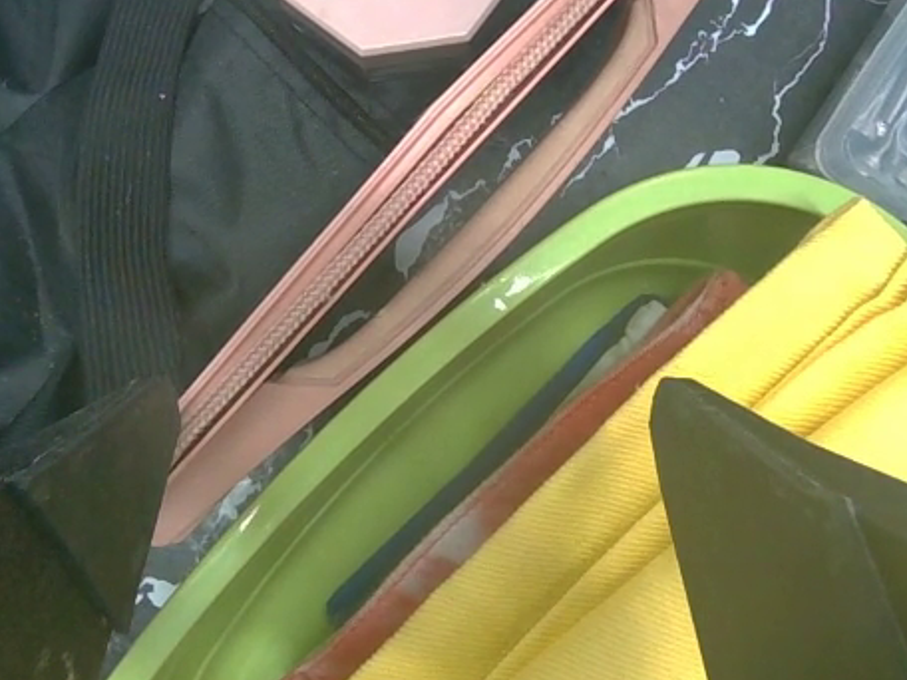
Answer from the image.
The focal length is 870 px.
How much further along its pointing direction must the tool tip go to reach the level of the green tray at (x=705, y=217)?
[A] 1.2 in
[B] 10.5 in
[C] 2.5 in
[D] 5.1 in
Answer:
[C] 2.5 in
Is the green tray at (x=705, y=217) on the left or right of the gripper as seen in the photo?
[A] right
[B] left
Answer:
[A] right
